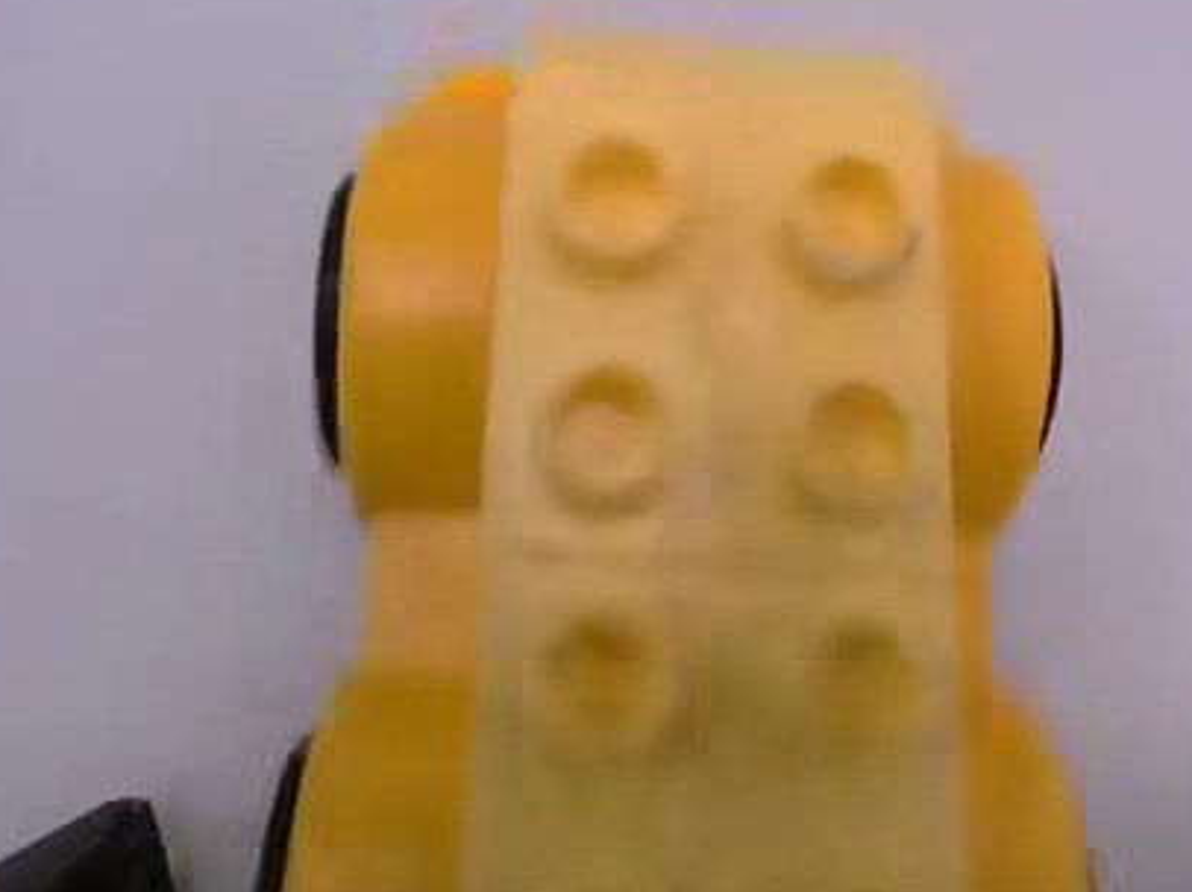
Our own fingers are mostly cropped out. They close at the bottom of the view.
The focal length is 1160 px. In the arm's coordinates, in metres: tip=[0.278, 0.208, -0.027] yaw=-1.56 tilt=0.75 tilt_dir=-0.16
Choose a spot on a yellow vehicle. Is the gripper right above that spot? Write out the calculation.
Yellow vehicle: at (673, 814)
Where the gripper would land: (722, 861)
Error right in the picture: about -0.007 m
Error up in the picture: about 0.004 m
Picture right, in the arm's axes = (cos(yaw), sin(yaw)) = (cos(-1.56), sin(-1.56)) = (0.011, -1.000)
Picture up, in the arm's axes = (-sin(yaw), cos(yaw)) = (1.000, 0.011)
Move = error right * picture right + error up * picture up = -0.007 * (0.011, -1.000) + 0.004 * (1.000, 0.011) = (0.004, 0.007) m
New position = tip + move = (0.278, 0.208) + (0.004, 0.007) = (0.282, 0.215) m
Length of the move = sqrt(0.004^2 + 0.007^2) = 0.008 m
Lined up (within 0.02 m)? 0.008 < 0.02, so yes
